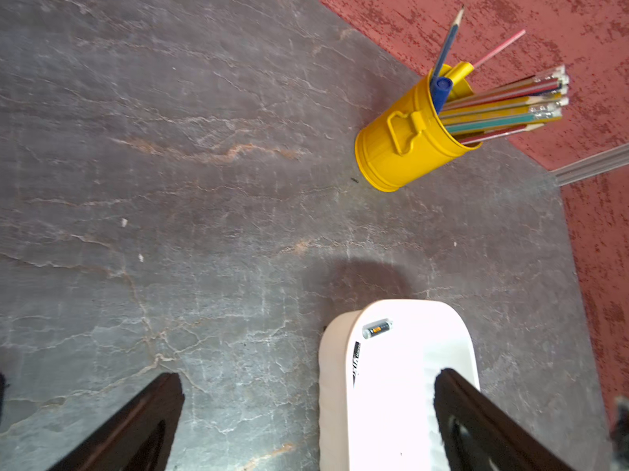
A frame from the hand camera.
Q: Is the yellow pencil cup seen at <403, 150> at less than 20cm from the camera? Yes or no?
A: No.
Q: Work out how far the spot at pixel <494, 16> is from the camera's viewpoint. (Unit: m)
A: 0.415
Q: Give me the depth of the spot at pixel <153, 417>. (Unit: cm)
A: 7.9
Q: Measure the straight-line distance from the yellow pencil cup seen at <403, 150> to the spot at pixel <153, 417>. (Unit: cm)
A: 28.8
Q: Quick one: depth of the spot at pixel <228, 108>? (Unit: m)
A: 0.271
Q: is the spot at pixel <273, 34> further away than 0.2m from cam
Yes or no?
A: Yes.
